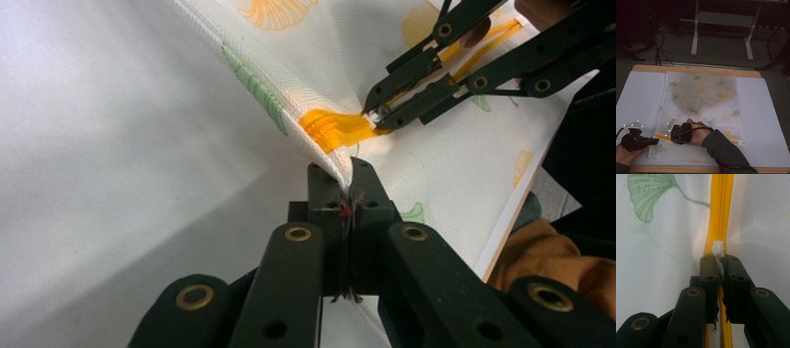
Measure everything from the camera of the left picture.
What is the depth value of point (466, 166)?
Answer:
Maybe 0.208 meters.
Of the two, point (244, 253) and point (512, 200), which is closest to the camera?
Answer:
That would be point (244, 253).
Which is the far one, point (284, 60) or point (25, 42)?
Answer:
Point (284, 60).
In terms of distance to the camera, which is greater: point (11, 100) or point (407, 331)?
Answer:
Point (11, 100) is further.
